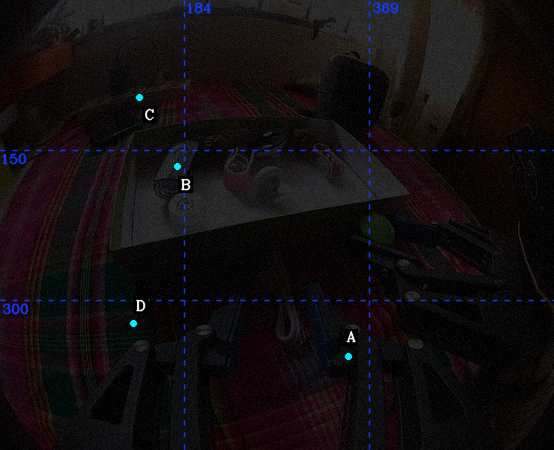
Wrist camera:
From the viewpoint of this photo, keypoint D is 10 centimetres away.
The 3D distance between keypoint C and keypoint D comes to 41 centimetres.
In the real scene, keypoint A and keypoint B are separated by 17 centimetres, point to point.
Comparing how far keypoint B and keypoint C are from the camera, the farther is keypoint C.
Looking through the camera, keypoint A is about 7 centimetres away.
